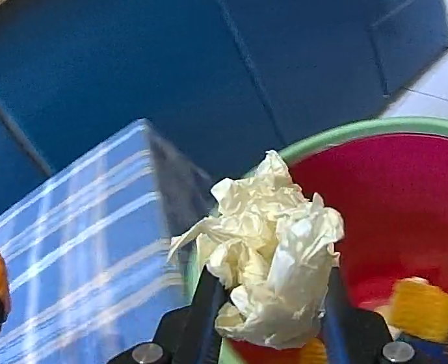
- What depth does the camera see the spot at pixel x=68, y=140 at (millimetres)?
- 714 mm
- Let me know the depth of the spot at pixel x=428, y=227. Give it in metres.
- 0.350 m
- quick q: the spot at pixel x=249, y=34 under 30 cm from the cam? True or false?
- false
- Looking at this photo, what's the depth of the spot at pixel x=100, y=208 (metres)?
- 0.379 m
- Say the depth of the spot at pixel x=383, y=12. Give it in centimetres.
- 98.1 cm
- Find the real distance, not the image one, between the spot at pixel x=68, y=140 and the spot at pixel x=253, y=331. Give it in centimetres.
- 69.8 cm
